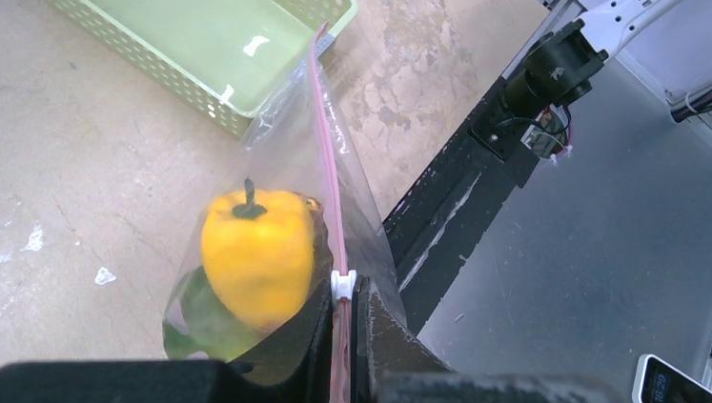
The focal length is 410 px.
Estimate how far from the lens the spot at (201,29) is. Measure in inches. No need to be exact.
20 inches

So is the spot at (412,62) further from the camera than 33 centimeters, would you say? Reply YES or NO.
YES

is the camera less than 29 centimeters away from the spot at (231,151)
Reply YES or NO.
NO

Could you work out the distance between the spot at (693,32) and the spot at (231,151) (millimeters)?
757 millimeters

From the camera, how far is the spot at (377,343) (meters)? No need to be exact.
0.09 meters

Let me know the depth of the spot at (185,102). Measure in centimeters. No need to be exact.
47 centimeters

